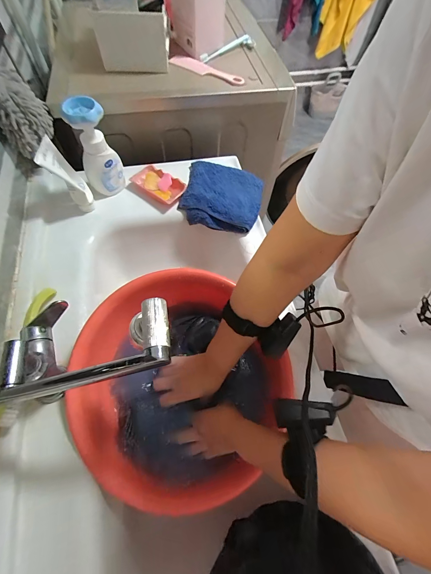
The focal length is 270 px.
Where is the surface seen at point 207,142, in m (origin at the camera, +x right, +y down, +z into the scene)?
(-0.024, -0.417, 0.770)

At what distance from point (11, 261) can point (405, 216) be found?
1.919ft

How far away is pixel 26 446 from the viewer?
38.2 cm

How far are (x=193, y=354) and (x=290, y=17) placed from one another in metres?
2.103

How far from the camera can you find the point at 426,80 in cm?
15.8

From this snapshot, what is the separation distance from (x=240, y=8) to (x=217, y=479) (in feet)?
4.801

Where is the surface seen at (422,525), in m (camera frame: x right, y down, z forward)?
(0.156, 0.180, 0.201)

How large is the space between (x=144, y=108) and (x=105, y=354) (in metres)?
0.567

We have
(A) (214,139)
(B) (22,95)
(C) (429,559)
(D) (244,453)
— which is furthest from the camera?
(A) (214,139)

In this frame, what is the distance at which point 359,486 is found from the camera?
241 mm

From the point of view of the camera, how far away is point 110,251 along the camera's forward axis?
0.634 m

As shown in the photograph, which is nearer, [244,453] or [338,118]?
[338,118]

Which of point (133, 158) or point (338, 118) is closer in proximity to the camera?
point (338, 118)

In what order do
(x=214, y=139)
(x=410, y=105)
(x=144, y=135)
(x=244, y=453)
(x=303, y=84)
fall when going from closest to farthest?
1. (x=410, y=105)
2. (x=244, y=453)
3. (x=144, y=135)
4. (x=214, y=139)
5. (x=303, y=84)

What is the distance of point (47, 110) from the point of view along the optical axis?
0.579 metres

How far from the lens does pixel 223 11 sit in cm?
69.4

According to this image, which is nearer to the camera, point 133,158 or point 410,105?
point 410,105

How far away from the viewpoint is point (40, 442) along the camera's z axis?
1.287 feet

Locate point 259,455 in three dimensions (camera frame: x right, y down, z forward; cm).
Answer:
(6.1, 23.2, 36.7)

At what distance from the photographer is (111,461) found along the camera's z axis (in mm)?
413

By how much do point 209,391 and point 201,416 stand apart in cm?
4.4

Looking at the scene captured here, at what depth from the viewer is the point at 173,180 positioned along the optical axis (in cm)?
64.5

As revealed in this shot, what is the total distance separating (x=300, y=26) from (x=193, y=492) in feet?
7.803
